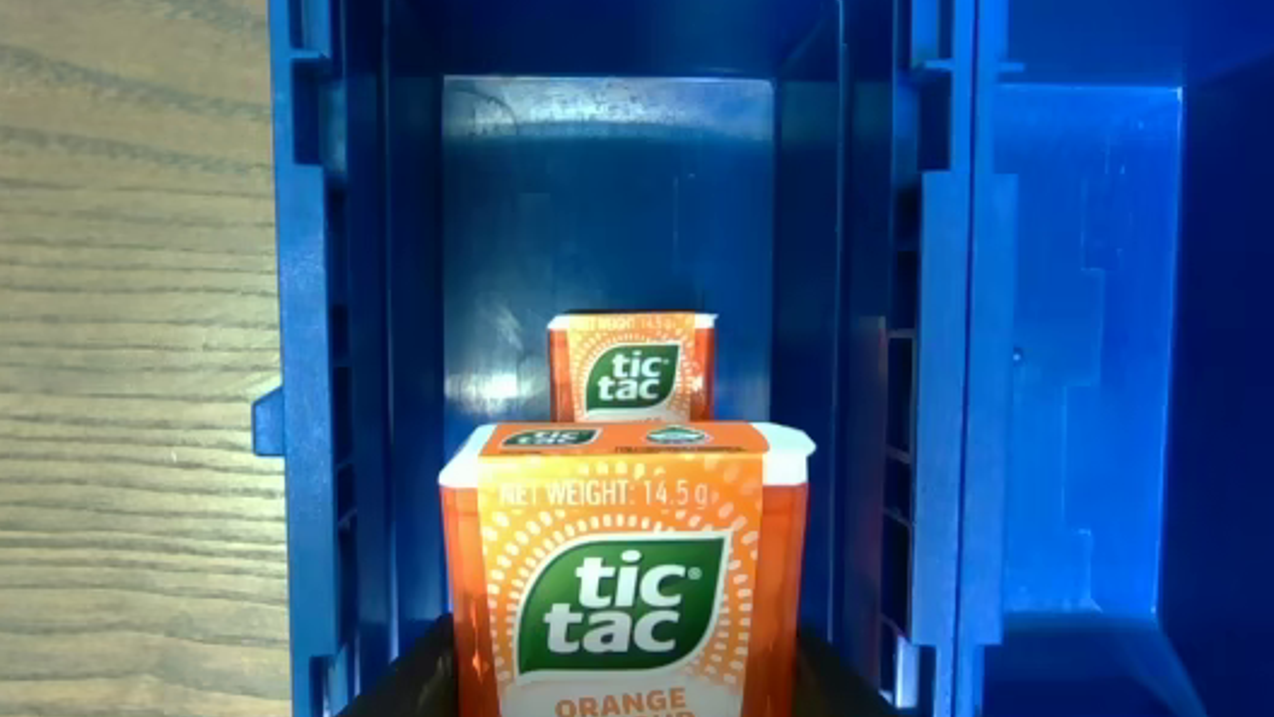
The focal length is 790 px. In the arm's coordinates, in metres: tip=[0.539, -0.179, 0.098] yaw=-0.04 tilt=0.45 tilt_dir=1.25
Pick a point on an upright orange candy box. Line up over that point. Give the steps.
Upright orange candy box: at (628, 631)
Where the gripper would land: (612, 668)
Gap right in the picture ≈ 0.001 m
Gap up in the picture ≈ 0.010 m
Picture right, in the arm's axes = (cos(yaw), sin(yaw)) = (cos(-0.04), sin(-0.04)) = (0.999, -0.040)
Picture up, in the arm's axes = (-sin(yaw), cos(yaw)) = (0.040, 0.999)
Move = gap right * picture right + gap up * picture up = 0.001 * (0.999, -0.040) + 0.010 * (0.040, 0.999) = (0.001, 0.010) m
New position = tip + move = (0.539, -0.179) + (0.001, 0.010) = (0.540, -0.169) m
Length of the move = sqrt(0.001^2 + 0.010^2) = 0.010 m
Lined up before moving (within 0.02 m)? 0.010 < 0.02, so yes
